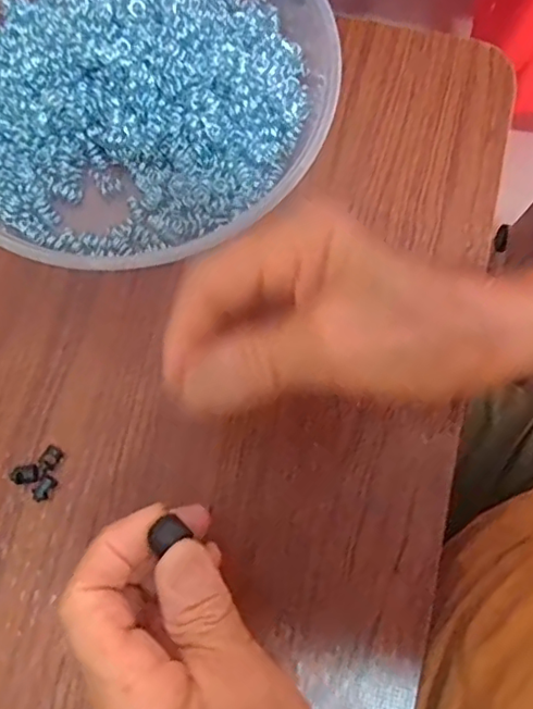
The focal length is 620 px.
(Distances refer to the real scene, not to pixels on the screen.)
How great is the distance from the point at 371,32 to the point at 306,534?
289 mm

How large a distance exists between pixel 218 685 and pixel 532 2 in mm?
886

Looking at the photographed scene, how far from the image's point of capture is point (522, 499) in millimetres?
378

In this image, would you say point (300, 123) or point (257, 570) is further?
point (300, 123)

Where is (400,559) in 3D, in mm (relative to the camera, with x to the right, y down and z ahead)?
(62, 96, 295)

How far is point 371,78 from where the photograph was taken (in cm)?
36.1

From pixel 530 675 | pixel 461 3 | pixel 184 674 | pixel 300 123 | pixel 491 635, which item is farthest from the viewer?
pixel 461 3

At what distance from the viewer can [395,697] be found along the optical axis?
280 mm

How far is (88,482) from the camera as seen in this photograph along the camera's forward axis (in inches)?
11.82

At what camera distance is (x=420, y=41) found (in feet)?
1.187

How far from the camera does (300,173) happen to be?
299 mm

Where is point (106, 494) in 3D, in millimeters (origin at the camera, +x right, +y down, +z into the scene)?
(-79, 68, 299)

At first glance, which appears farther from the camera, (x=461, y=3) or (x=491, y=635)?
(x=461, y=3)

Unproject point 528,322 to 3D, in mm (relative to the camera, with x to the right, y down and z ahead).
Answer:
(84, -10, 203)

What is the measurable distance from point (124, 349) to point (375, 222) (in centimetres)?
15.2

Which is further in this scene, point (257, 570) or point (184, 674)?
point (257, 570)

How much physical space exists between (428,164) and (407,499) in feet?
0.599

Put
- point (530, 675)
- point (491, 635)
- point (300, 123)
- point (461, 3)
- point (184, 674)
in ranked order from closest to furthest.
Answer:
point (184, 674)
point (530, 675)
point (491, 635)
point (300, 123)
point (461, 3)

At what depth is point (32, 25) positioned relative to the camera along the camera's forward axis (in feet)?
1.146

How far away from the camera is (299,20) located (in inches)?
14.07

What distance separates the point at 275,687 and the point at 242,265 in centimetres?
13.4

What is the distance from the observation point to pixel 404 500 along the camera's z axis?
0.300m

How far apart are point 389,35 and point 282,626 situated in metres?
0.330
